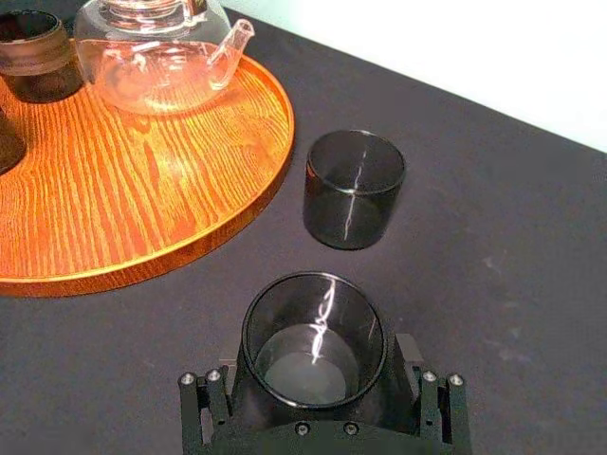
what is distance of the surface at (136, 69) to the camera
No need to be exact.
0.31 meters from the camera.
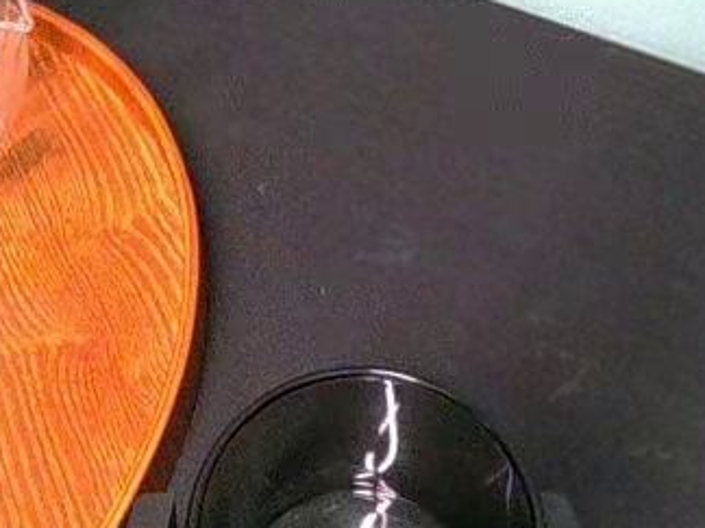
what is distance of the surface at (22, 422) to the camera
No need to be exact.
0.23 meters from the camera.
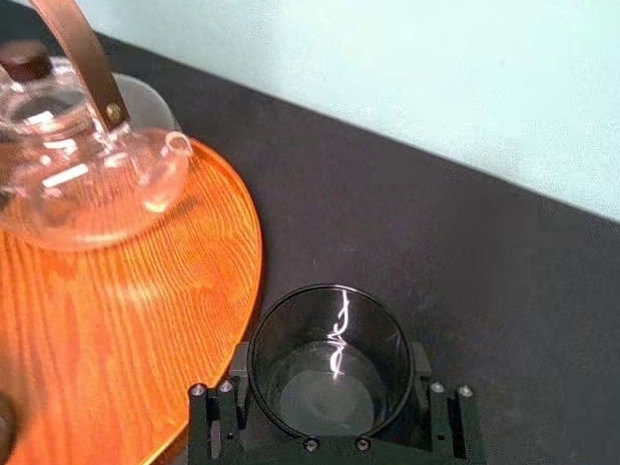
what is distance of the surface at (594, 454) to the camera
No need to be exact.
0.19 meters from the camera.
